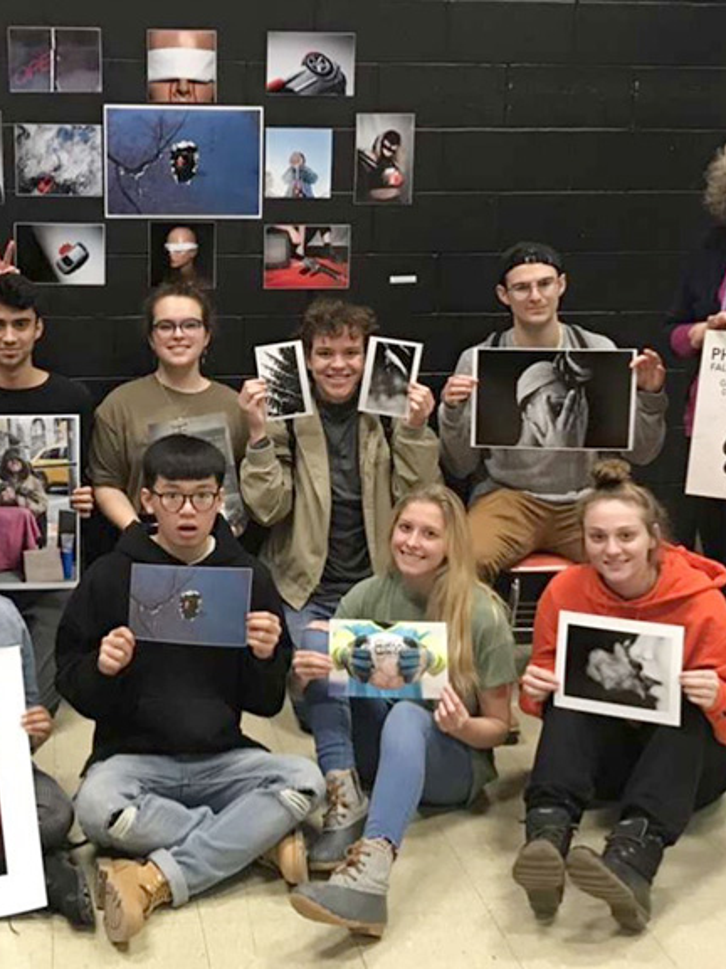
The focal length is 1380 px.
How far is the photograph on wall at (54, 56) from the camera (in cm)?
395.9
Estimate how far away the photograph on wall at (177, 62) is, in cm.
401.2
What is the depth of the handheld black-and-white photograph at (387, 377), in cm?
374.4
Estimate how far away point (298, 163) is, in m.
4.11
